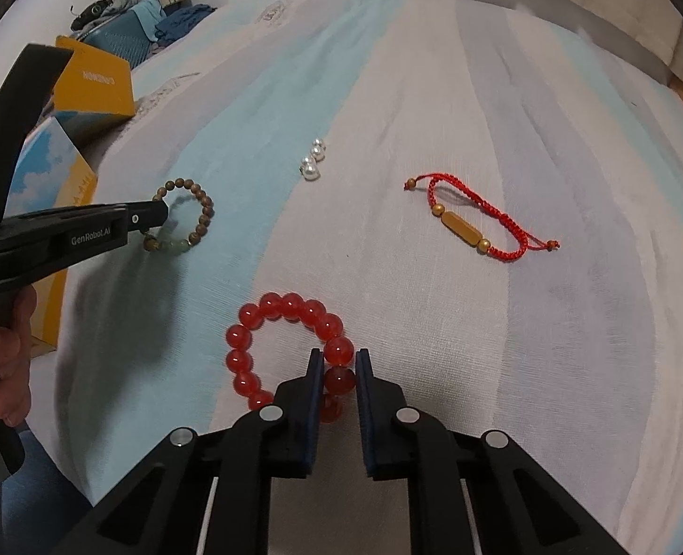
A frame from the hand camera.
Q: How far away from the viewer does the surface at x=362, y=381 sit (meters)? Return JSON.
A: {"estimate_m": 0.098}
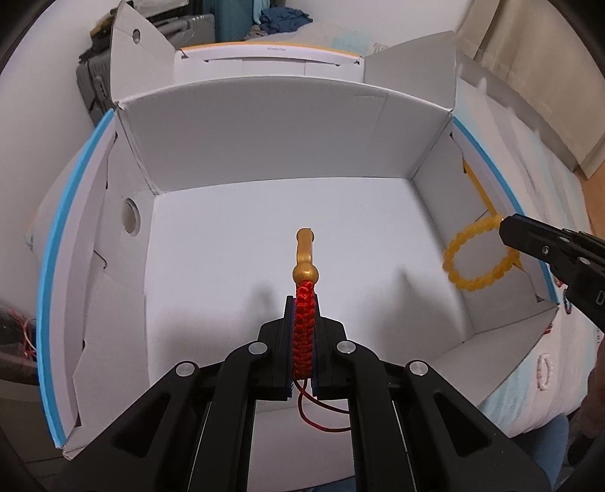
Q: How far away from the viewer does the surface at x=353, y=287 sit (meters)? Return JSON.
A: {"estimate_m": 0.206}
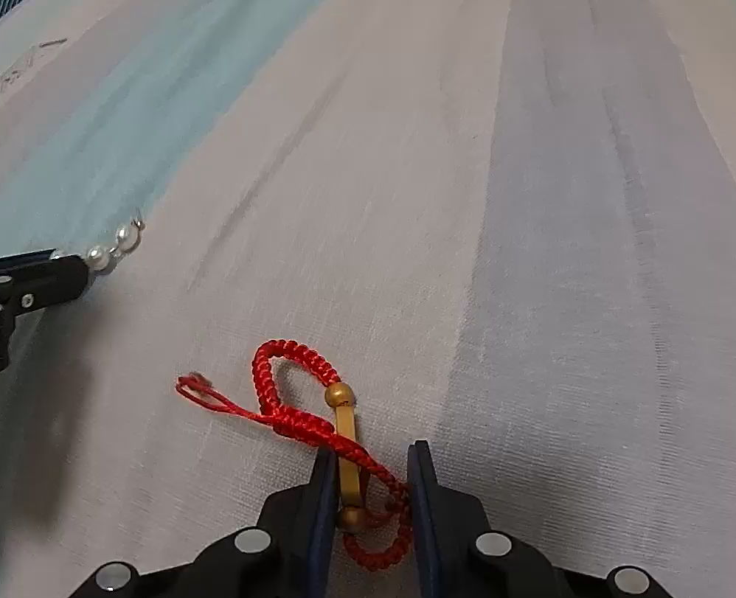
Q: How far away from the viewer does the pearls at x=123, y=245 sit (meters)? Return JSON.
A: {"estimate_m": 0.181}
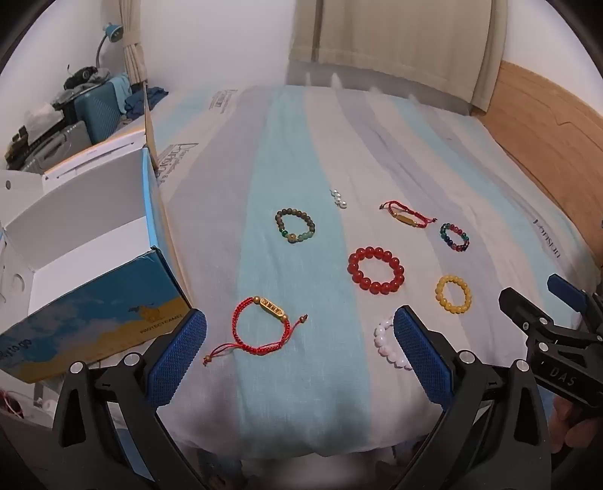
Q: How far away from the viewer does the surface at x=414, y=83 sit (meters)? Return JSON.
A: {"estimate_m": 0.991}
